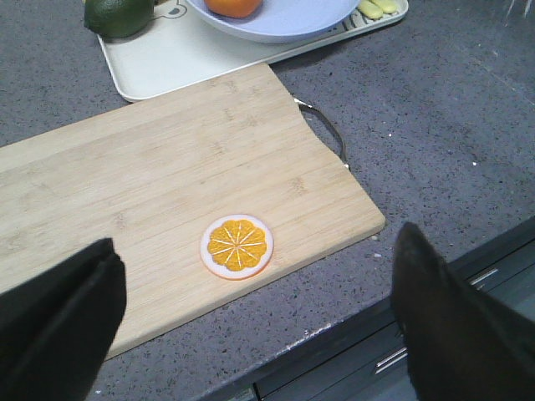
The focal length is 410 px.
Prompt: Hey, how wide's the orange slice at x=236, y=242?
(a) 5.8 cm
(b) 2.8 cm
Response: a

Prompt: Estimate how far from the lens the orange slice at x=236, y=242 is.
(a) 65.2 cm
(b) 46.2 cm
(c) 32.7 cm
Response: c

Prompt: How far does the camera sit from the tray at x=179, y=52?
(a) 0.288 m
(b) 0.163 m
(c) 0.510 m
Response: c

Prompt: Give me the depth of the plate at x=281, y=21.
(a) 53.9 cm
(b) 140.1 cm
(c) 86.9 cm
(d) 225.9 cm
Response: a

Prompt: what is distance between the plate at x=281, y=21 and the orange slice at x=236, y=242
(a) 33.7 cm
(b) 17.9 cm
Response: a

